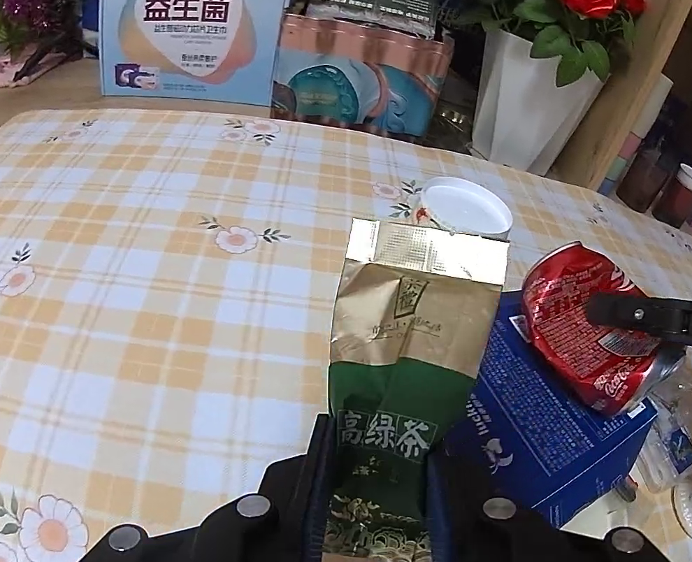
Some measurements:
Report the depth value at pixel (171, 269).
A: 11 inches
B: 7 inches
A

For this image, determine the depth of pixel (42, 96).
A: 21 inches
B: 14 inches
C: 30 inches
D: 10 inches
A

Pixel (42, 96) to pixel (407, 174), how far?
A: 24 inches
B: 14 inches
A

How far away does pixel (262, 523) sit from the point where this was shot? No need to be exact.
3 inches

I'm trying to tell which is farther from the camera, pixel (635, 60) or pixel (577, 157).
A: pixel (635, 60)
B: pixel (577, 157)
B

Let me check the distance from pixel (171, 269) to pixel (635, 60).
A: 23 inches
B: 33 inches
A

Estimate the camera's range to pixel (407, 174).
A: 7 inches
B: 4 inches
C: 17 inches
D: 11 inches
C

